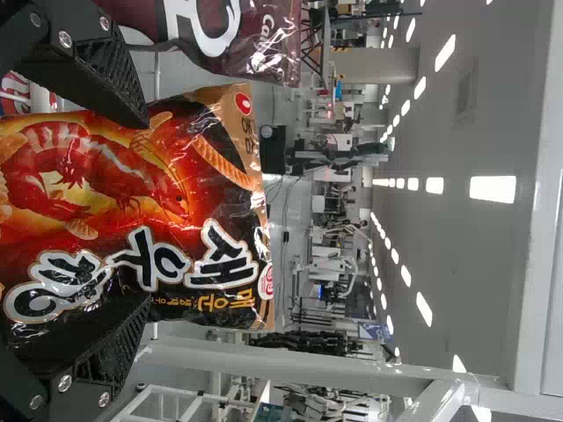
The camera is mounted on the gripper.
- depth to the spot at (148, 265) (cm): 19
- sensor-to-spot at (259, 45) distance (cm): 22
- the spot at (248, 367) depth value (cm): 24
- the spot at (145, 389) depth from viewpoint (cm): 192
- greater camera distance (the spot at (203, 352), the spot at (65, 271)): spot at (203, 352)
- the spot at (240, 360) depth (from camera) (cm): 24
- measured distance the spot at (240, 360) to the spot at (259, 45) (cm): 21
